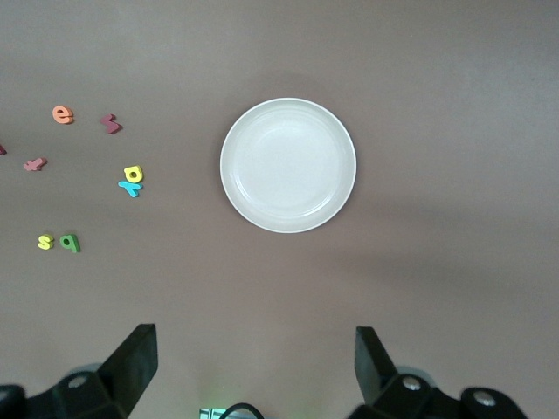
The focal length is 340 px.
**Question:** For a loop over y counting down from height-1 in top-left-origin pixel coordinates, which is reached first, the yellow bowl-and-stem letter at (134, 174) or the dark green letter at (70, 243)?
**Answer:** the dark green letter

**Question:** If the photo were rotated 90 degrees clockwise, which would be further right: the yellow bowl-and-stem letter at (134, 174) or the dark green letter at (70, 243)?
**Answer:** the yellow bowl-and-stem letter

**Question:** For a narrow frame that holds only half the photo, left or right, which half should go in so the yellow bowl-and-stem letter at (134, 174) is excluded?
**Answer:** right

